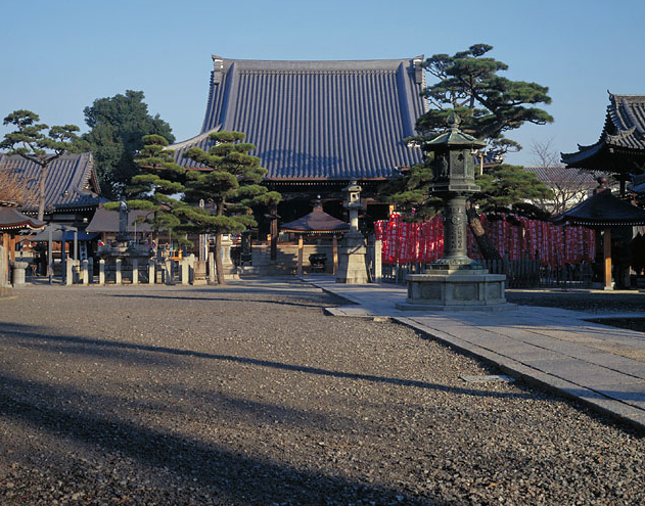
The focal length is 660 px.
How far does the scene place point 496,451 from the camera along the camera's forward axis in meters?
3.52

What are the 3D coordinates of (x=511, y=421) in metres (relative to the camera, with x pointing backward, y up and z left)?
(-4.18, -1.05, -1.18)

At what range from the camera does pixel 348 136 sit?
32.4 metres

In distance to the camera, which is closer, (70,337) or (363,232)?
(70,337)

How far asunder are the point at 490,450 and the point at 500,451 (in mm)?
52

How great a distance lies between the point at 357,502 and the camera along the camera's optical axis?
9.07 feet

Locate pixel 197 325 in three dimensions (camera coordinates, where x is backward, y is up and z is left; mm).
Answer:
(-9429, -1029, 1771)

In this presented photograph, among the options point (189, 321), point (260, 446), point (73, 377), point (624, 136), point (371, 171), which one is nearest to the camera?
point (260, 446)

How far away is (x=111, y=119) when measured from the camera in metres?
55.1

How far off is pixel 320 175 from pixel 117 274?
9925 millimetres

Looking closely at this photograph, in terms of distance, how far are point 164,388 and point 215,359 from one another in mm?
1425

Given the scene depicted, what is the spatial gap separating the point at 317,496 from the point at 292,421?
49.9 inches

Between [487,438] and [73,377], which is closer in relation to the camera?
[487,438]

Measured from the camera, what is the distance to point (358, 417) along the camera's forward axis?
166 inches

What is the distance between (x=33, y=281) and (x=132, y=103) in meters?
33.2

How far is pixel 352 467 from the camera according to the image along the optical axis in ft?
10.5

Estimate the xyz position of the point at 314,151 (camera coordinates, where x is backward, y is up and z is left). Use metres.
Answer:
(-31.07, 4.76, 0.39)

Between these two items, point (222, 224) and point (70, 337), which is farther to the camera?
point (222, 224)

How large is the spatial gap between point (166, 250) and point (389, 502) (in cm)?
2733

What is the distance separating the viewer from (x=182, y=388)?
5048 millimetres

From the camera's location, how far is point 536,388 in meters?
5.22

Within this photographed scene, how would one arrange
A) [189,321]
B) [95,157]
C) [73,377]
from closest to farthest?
[73,377] → [189,321] → [95,157]

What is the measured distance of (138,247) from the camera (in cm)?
2453
